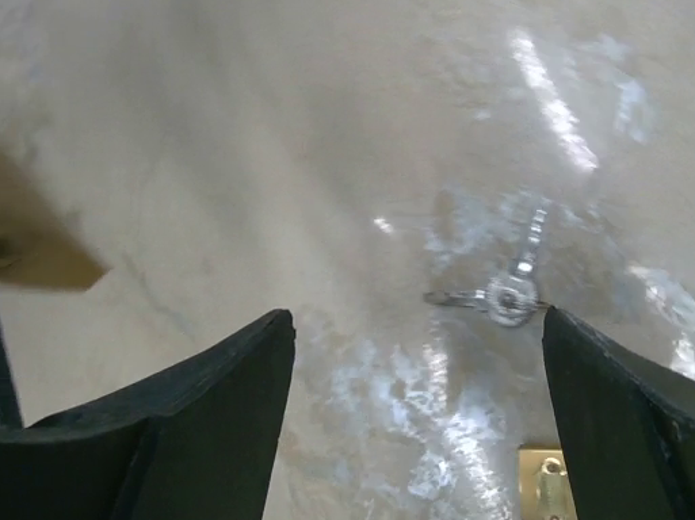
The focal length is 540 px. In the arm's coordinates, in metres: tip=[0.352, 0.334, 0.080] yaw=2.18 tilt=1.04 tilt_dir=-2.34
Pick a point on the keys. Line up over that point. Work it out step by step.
Keys: at (501, 297)
Where the gripper would land: (471, 322)
Offset right in the picture ≈ 0.013 m
Offset up in the picture ≈ 0.009 m
Picture right, in the arm's axes = (cos(yaw), sin(yaw)) = (cos(2.18), sin(2.18)) = (-0.572, 0.820)
Picture up, in the arm's axes = (-sin(yaw), cos(yaw)) = (-0.820, -0.572)
Move = offset right × picture right + offset up × picture up = 0.013 × (-0.572, 0.820) + 0.009 × (-0.820, -0.572) = (-0.015, 0.006) m
New position = tip + move = (0.352, 0.334) + (-0.015, 0.006) = (0.337, 0.340) m
Length of the move = √((-0.015)² + 0.006²) = 0.016 m
Already lined up (within 0.02 m)? 0.016 < 0.02, so yes
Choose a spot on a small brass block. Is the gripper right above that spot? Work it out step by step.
Small brass block: at (548, 490)
Where the gripper would land: (471, 322)
Offset right in the picture ≈ 0.030 m
Offset up in the picture ≈ -0.061 m
Picture right, in the arm's axes = (cos(yaw), sin(yaw)) = (cos(2.18), sin(2.18)) = (-0.572, 0.820)
Picture up, in the arm's axes = (-sin(yaw), cos(yaw)) = (-0.820, -0.572)
Move = offset right × picture right + offset up × picture up = 0.030 × (-0.572, 0.820) + (-0.061) × (-0.820, -0.572) = (0.033, 0.059) m
New position = tip + move = (0.352, 0.334) + (0.033, 0.059) = (0.385, 0.393) m
Length of the move = √(0.033² + 0.059²) = 0.068 m
Lined up (within 0.02 m)? 0.068 ≥ 0.02, so no
